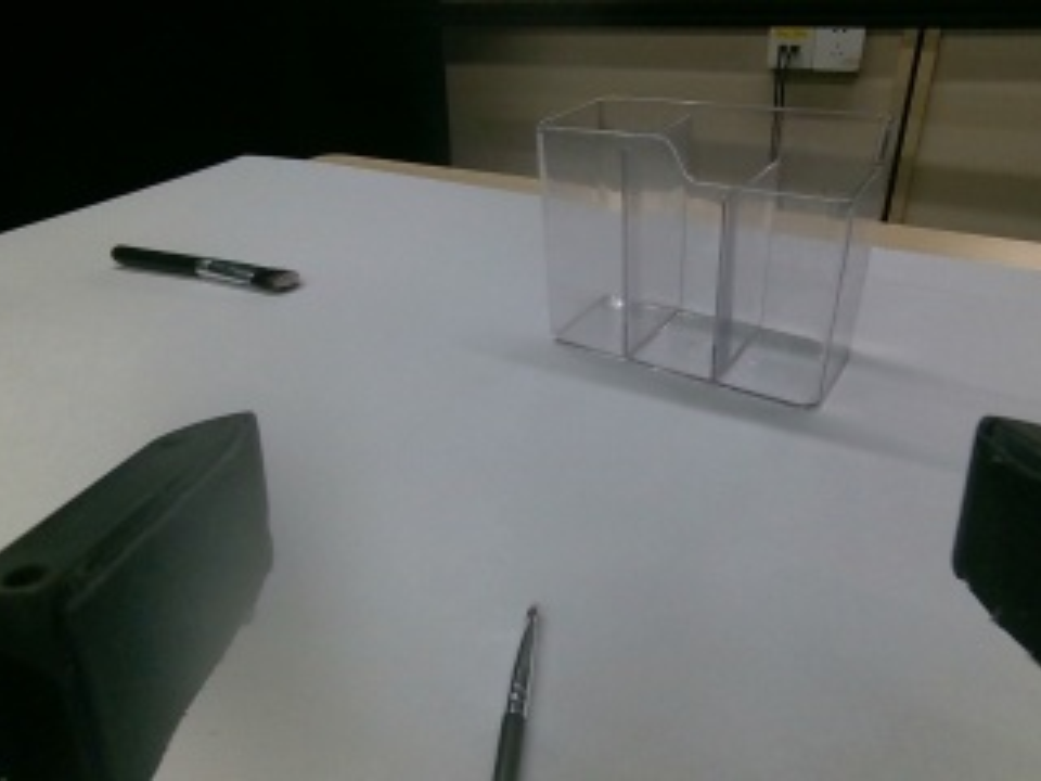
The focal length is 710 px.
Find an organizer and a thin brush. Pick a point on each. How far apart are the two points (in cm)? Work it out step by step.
Organizer: pixel (710, 245), depth ≈ 26.6 cm
Thin brush: pixel (512, 698), depth ≈ 18.0 cm
Gap across the image ≈ 15.1 cm
Depth gap = 26.6 − 18.0 = 8.6 cm
Distance = √(gap across the image² + depth gap²) = √(15.1² + 8.6²) = 17.4 cm
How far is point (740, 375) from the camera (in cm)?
28.9
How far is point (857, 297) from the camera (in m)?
0.28
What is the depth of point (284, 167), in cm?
63.8
